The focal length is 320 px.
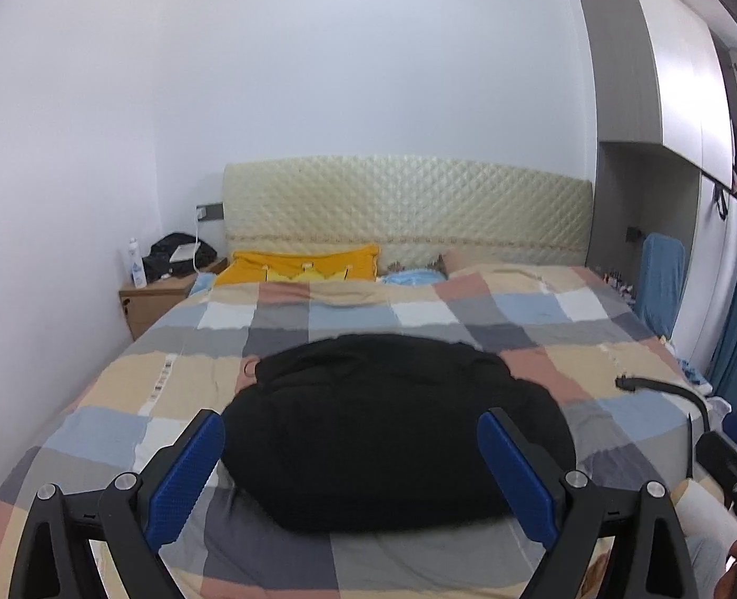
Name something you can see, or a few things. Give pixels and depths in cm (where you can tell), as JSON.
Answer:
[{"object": "black garment", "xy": [388, 425], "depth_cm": 36.1}, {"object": "checked bedspread", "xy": [541, 314], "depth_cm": 100.1}, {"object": "blue chair", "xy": [662, 277]}, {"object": "wooden nightstand", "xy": [156, 298], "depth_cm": 118.7}, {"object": "quilted headboard", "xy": [409, 209], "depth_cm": 135.7}, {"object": "yellow pillow", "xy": [304, 267], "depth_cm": 123.1}]

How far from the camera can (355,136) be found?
133.4 centimetres

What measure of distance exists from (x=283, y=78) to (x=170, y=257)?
1.03 meters

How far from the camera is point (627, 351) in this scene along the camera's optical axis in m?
0.78

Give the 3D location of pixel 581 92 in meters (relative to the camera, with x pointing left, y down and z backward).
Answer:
(-1.131, -1.101, -1.162)

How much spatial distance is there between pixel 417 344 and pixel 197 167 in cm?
150.1

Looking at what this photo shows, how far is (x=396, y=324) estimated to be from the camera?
951 millimetres

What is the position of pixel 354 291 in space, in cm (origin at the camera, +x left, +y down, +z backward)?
(4.8, -2.8, -109.8)

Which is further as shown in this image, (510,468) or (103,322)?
(103,322)

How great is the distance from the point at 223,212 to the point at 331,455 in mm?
1478

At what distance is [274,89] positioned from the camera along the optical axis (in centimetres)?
125.3

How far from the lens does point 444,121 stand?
1.29 meters

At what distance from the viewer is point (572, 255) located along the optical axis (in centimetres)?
137.4

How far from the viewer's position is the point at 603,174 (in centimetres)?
123.9

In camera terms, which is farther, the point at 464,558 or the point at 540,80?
the point at 540,80

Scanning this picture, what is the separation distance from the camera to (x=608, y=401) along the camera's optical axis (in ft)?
1.95

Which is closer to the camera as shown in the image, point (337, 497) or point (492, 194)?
point (337, 497)

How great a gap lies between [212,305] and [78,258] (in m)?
0.68
